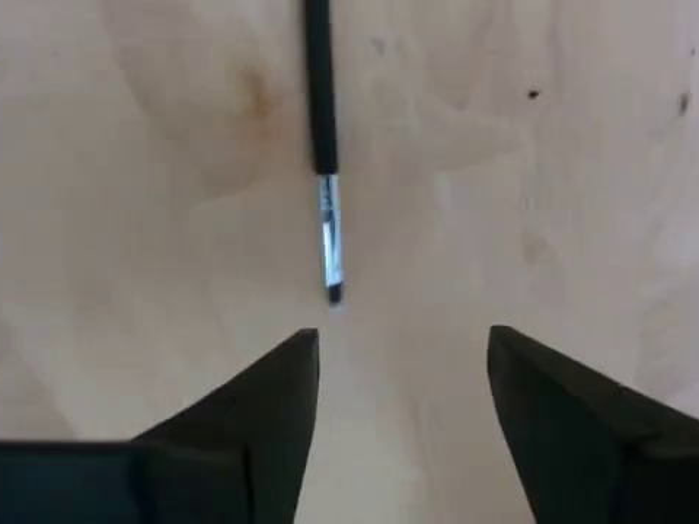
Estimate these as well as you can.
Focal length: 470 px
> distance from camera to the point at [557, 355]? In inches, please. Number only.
3.4
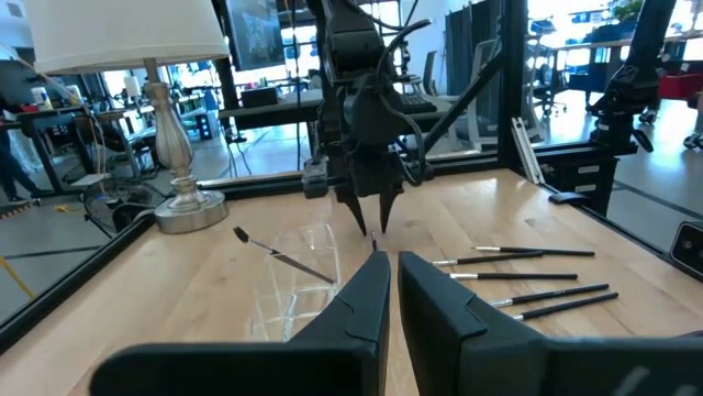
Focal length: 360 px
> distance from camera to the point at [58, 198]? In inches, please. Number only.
159.2
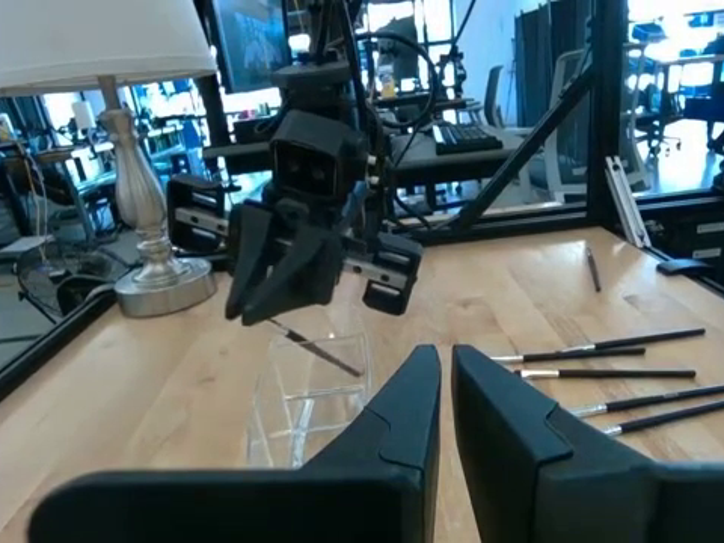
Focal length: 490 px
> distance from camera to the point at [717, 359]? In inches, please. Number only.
15.3
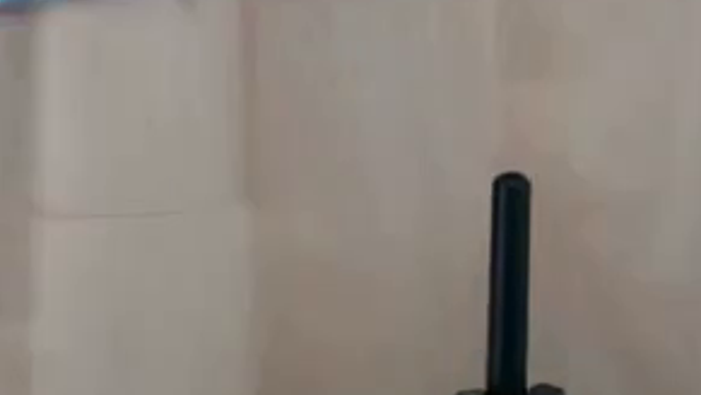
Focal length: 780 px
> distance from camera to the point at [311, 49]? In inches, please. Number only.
6.1
